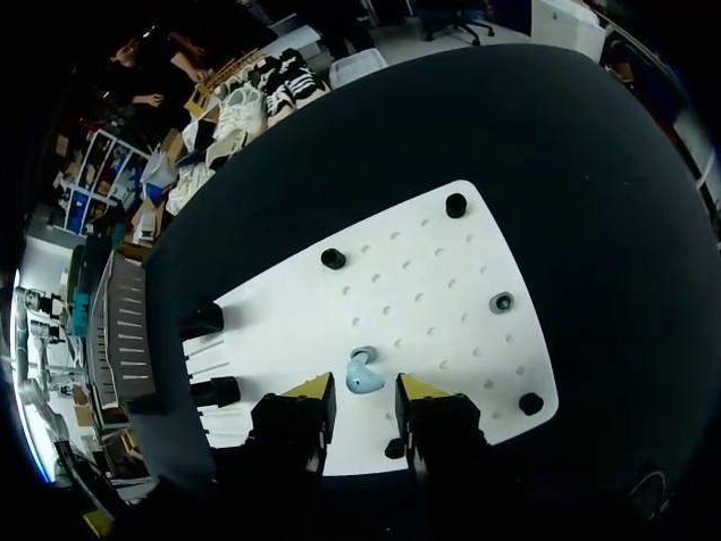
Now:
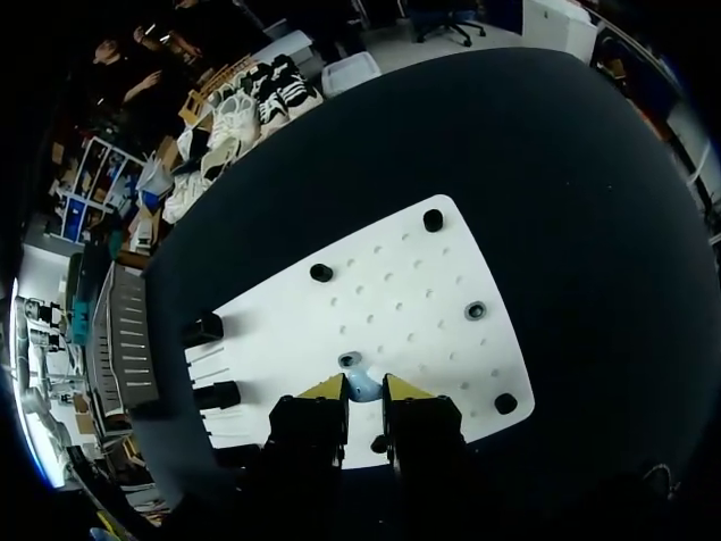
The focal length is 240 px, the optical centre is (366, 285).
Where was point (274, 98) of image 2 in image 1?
[281, 90]
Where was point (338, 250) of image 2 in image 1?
[352, 235]
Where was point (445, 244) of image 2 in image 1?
[469, 231]
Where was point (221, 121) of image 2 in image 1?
[228, 112]
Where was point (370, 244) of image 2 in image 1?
[387, 230]
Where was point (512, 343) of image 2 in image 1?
[539, 339]
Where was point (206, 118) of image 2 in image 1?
[212, 110]
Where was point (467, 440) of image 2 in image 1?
[491, 442]
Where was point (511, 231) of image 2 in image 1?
[535, 220]
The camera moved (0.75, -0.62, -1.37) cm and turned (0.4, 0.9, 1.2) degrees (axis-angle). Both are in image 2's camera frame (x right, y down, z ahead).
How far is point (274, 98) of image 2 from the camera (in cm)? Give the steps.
In image 1: (281, 90)
Lens distortion: too large to triangulate
Depth ≈ 52.3 cm
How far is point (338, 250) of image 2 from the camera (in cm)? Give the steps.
In image 1: (352, 235)
Lens distortion: small
Without the rotation = (352, 235) rotated by (-0.4, -0.9, -1.2) degrees = (347, 237)
Shift in y = 237 − 250 = -13 px
Pixels from centre = 237 − 285 = -48 px
Depth = (focal length × move down − pixels from centre × move ahead) ÷ shift = (240 × (-0.62) − (-48) × (-1.37)) ÷ (-13) = (-148.8 − 65.76) ÷ (-13) = -214.56 ÷ (-13) = 16.5 cm
